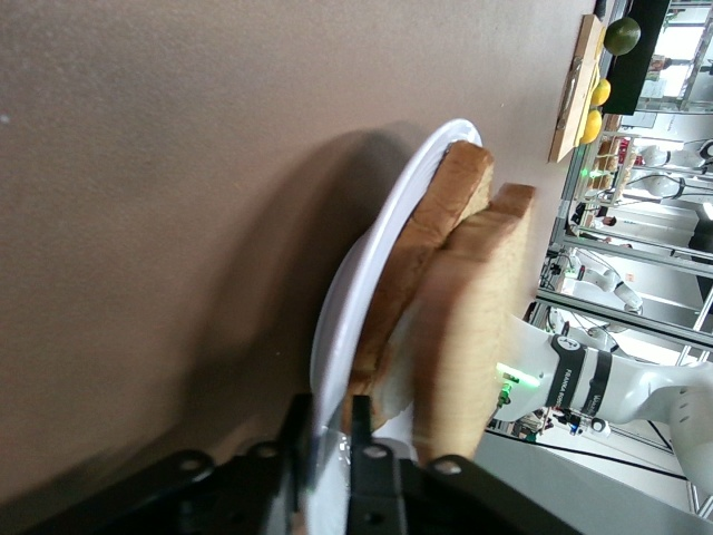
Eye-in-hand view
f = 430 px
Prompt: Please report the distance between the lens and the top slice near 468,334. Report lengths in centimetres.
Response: It's about 16.7 centimetres away.

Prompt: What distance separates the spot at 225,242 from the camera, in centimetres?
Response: About 13.3 centimetres.

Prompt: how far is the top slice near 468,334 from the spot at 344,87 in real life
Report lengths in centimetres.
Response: That's roughly 10.7 centimetres.

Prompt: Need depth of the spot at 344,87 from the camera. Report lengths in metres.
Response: Approximately 0.166 metres.

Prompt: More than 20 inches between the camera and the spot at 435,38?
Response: No

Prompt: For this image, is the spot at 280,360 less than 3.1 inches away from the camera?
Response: No

